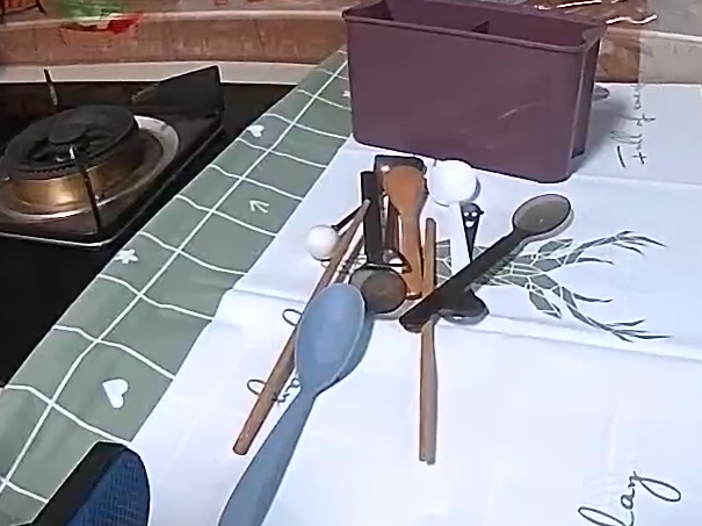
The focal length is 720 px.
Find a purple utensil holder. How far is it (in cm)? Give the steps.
Location: (487, 86)
Edge pixels: (348, 68), (590, 103)
Span in the image = √((590 - 348)² + (103 - 68)²) = 245 px
True span ≈ 18.5 cm
Depth = focal length · true span / span in the image = 720 · 18.5 / 245 = 54.4 cm
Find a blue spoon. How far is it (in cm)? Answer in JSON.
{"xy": [333, 332], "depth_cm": 36.4}
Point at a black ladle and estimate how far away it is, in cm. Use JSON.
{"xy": [545, 211], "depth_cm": 47.6}
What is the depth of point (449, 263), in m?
0.442
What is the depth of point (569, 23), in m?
0.525
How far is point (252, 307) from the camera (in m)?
0.398
